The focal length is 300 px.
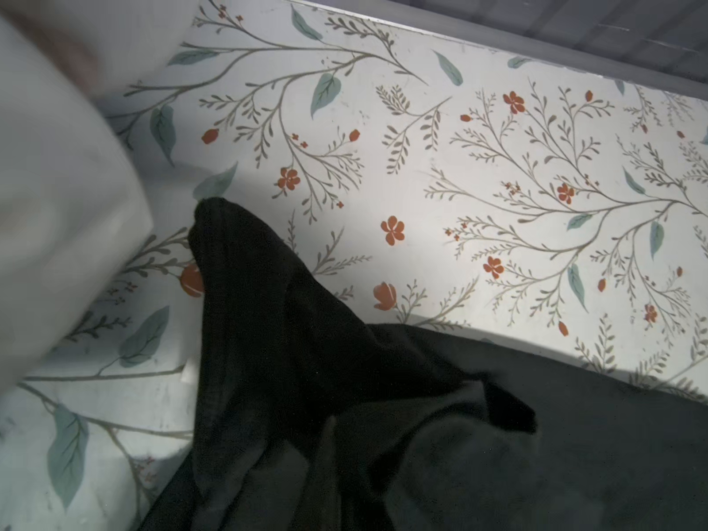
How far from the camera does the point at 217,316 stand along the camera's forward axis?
0.431 ft

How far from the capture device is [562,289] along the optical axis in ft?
0.717

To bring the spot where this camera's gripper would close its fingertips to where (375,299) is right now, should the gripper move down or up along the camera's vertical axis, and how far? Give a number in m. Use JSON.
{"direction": "up", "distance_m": 0.032}

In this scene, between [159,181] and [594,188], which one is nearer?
[159,181]

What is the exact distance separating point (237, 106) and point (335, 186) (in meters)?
0.073

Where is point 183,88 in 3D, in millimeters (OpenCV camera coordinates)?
(-99, -96, 167)

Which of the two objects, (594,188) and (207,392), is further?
(594,188)

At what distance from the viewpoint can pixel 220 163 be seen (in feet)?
0.544

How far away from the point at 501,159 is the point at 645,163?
0.482 feet

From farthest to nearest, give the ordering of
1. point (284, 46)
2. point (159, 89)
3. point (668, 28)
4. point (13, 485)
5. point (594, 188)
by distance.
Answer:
point (668, 28)
point (594, 188)
point (284, 46)
point (159, 89)
point (13, 485)

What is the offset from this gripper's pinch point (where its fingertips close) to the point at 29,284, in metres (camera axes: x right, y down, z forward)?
(-0.045, -0.048, -0.050)

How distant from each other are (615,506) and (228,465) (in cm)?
22.7

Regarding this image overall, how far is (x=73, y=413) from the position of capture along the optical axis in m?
0.128

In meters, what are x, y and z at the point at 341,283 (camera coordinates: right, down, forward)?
(-0.008, 0.010, 0.174)

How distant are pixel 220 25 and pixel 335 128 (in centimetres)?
9.2

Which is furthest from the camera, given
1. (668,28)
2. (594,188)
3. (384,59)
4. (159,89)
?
(668,28)

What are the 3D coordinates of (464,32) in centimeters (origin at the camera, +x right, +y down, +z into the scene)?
(9.3, -18.5, 25.9)

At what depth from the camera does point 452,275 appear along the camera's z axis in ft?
0.642

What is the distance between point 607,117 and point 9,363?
1.230ft

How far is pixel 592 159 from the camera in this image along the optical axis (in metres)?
0.250

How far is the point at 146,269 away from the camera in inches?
5.76

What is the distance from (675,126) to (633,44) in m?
0.083

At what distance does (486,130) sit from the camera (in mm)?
225

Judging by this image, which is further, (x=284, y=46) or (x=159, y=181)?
(x=284, y=46)

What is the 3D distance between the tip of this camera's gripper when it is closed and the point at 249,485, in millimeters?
63

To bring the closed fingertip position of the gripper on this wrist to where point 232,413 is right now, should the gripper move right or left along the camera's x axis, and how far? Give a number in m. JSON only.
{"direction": "left", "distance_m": 0.048}

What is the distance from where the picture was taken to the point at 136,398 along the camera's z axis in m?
0.136
